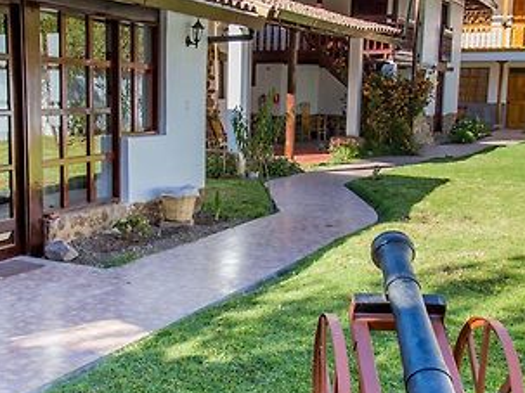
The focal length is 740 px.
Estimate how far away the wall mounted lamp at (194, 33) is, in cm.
939.8
